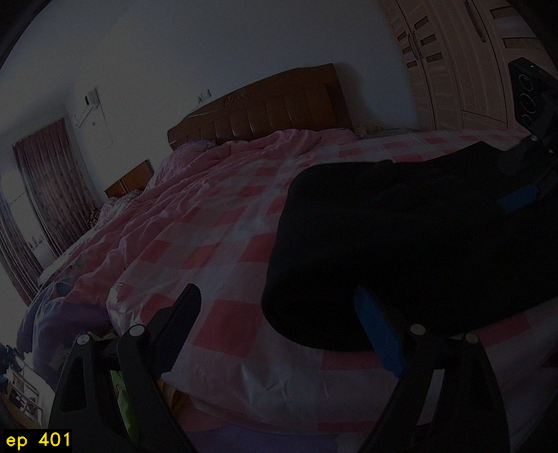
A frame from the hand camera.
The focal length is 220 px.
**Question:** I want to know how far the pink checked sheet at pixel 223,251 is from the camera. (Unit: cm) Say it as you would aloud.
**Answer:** thirty centimetres

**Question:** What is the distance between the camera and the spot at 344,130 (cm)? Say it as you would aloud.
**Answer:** one hundred thirty-four centimetres

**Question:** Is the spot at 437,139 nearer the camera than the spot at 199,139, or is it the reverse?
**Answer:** the spot at 437,139

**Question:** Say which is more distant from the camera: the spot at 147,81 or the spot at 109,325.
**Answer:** the spot at 147,81

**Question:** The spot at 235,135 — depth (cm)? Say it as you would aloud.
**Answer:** one hundred seventy-five centimetres

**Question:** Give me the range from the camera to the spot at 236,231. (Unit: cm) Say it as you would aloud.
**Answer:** thirty-three centimetres

